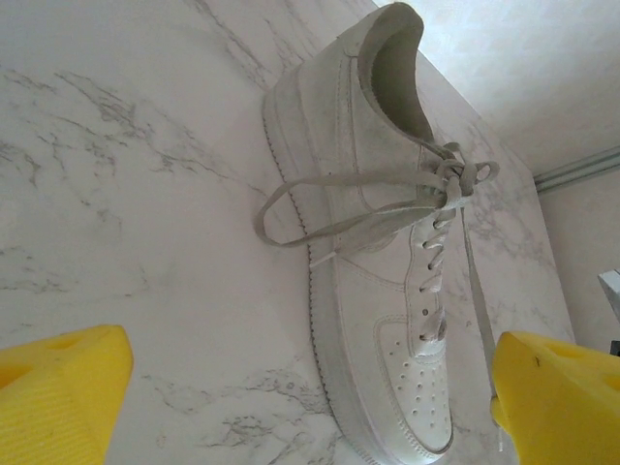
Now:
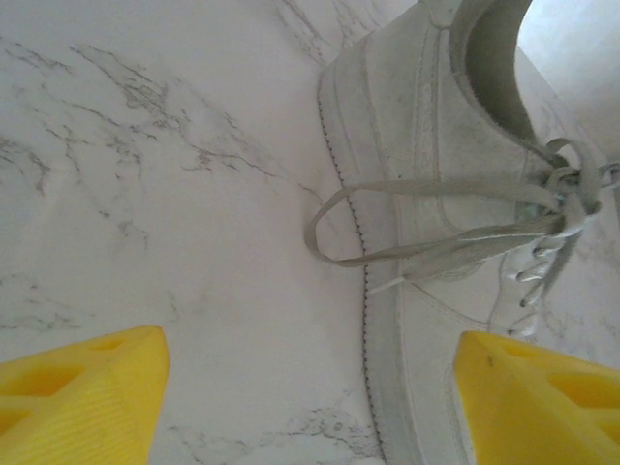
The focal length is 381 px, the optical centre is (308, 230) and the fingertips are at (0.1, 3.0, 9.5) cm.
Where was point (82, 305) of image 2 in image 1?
[69, 274]
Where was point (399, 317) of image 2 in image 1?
[336, 287]
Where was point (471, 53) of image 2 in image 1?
[376, 76]
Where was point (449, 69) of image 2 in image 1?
[358, 87]
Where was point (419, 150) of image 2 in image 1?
[342, 151]
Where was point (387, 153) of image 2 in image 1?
[318, 156]
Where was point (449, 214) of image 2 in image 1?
[368, 199]
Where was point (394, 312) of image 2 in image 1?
[332, 284]
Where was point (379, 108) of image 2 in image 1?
[310, 121]
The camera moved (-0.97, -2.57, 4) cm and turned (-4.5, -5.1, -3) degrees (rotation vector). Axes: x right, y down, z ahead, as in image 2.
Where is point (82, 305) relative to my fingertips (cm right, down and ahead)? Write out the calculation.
Match in image 1: (69, 274)
Lens distortion: small
Without the rotation = (69, 274) rotated by (4.5, 5.1, 3) degrees = (114, 231)
Parallax in y = 231 - 305 = -74 px
Pixels from centre = 231 - 230 = 1 px
Depth = (focal length * move down - pixels from centre * move ahead) / parallax = (381 * (-2.57) - 1 * 4) / (-74) = (-979.17 - 4) / (-74) = -983.17 / (-74) = 13.3 cm
Right of the camera = (x - centre x) * depth / focal length = (82 - 308) * 13.3 / 381 = -7.9 cm
Down from the camera = (y - centre y) * depth / focal length = (305 - 230) * 13.3 / 381 = 2.6 cm
Offset = (right, down, depth) - fingertips = (-7.9, 2.6, 13.3) - (0.1, 3.0, 9.5) = (-8.0, -0.4, 3.8) cm
Between the fingers? no
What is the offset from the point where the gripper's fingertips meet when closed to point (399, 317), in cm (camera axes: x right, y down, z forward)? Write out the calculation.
Match in image 1: (336, 287)
Lens distortion: small
Without the rotation = (336, 287) rotated by (4.5, 5.1, 3) degrees = (368, 259)
Parallax in y = 259 - 317 = -58 px
Pixels from centre = 259 - 230 = 29 px
Depth = (focal length * move down - pixels from centre * move ahead) / parallax = (381 * (-2.57) - 29 * 4) / (-58) = (-979.17 - 116) / (-58) = -1095.17 / (-58) = 18.9 cm
Right of the camera = (x - centre x) * depth / focal length = (399 - 308) * 18.9 / 381 = 4.5 cm
Down from the camera = (y - centre y) * depth / focal length = (317 - 230) * 18.9 / 381 = 4.3 cm
Offset = (right, down, depth) - fingertips = (4.5, 4.3, 18.9) - (0.1, 3.0, 9.5) = (4.4, 1.3, 9.4) cm
Between the fingers? no
